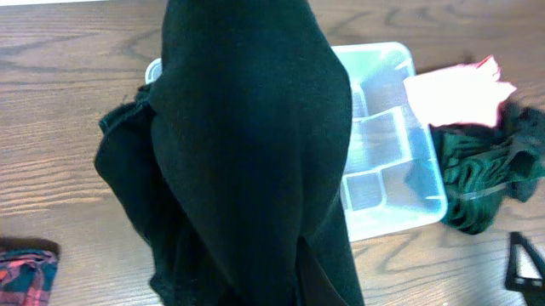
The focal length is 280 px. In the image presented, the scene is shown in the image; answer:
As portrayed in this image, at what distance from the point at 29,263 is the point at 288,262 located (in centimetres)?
49.0

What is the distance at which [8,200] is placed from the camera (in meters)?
0.419

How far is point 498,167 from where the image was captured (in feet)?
1.538

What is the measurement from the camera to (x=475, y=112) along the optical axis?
0.552 meters

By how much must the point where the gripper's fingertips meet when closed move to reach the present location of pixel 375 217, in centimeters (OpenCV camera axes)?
(19.0, 8.5, 41.8)

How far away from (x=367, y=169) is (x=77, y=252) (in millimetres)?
509

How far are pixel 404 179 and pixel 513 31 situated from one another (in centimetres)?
53.5

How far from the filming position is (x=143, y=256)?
17.26 inches

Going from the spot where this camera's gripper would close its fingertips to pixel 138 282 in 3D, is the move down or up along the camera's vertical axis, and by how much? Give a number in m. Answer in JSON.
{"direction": "down", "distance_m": 0.170}

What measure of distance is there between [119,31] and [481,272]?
824 millimetres

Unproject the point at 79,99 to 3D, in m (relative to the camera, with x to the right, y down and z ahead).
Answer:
(-0.328, -0.091, 0.461)

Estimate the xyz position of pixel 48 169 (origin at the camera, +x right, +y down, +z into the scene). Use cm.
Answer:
(-36.0, 2.6, 43.5)

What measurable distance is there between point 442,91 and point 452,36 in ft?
0.576

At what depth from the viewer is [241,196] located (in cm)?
8.2

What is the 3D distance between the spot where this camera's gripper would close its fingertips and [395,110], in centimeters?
42.8

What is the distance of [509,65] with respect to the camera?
2.081 feet

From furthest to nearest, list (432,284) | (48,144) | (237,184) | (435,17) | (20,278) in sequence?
(435,17) → (432,284) → (48,144) → (20,278) → (237,184)

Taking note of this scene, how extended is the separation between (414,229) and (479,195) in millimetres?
126

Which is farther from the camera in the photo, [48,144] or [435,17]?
[435,17]

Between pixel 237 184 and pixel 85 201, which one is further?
pixel 85 201

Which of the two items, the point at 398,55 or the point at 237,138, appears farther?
the point at 398,55

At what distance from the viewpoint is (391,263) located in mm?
509

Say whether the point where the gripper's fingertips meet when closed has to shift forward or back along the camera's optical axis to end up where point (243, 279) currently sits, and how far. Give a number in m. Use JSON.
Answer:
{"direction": "back", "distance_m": 0.030}

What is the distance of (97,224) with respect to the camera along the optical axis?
1.425 ft

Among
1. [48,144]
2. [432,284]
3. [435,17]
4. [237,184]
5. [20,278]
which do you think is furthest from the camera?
[435,17]

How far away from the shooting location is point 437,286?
1.699 feet

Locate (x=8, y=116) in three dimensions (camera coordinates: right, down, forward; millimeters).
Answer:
(-426, -59, 438)
